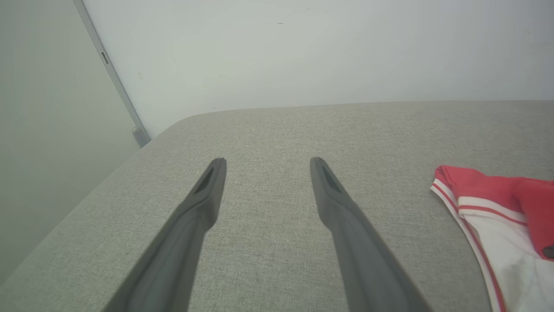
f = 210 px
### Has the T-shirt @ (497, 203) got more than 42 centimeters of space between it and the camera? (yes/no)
No.

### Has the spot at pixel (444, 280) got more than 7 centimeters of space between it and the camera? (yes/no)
Yes.

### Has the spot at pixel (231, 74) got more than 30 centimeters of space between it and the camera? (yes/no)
Yes.

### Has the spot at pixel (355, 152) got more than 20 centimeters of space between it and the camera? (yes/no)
Yes.

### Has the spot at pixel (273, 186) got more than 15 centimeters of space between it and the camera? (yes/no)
Yes.

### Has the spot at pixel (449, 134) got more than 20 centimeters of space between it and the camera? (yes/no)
Yes.

